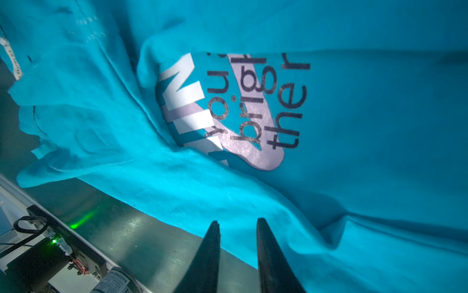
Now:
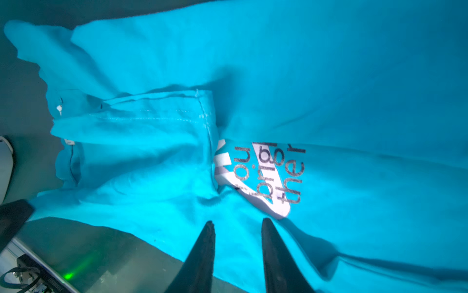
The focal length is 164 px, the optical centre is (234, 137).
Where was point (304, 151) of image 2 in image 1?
[308, 66]
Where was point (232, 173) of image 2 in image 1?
[207, 110]
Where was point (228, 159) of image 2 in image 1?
[199, 91]
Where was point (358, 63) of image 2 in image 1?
out of view
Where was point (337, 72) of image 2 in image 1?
out of view
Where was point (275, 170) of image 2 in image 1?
[264, 101]
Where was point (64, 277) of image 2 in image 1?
[70, 226]
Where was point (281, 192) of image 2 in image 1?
[273, 133]
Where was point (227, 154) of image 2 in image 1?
[197, 83]
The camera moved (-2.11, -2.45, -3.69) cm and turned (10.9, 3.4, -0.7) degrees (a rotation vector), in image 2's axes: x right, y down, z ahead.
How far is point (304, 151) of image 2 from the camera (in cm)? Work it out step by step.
Match in image 1: (308, 66)
Lens distortion: small, but non-square pixels can throw off triangulation
Estimated depth ≈ 11.8 cm
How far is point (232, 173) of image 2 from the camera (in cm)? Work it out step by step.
Match in image 1: (207, 110)
Lens distortion: small
Without the rotation = (207, 110) rotated by (-10.9, -3.4, 0.7) degrees = (197, 141)
Shift in x = 197 - 232 = -35 px
Pixels from centre = 197 - 234 = -37 px
Depth = (focal length · move right - pixels from centre · move ahead) / shift = (164 · (-2.11) - (-37) · (-3.69)) / (-35) = (-346.04 - 136.53) / (-35) = -482.57 / (-35) = 13.8 cm
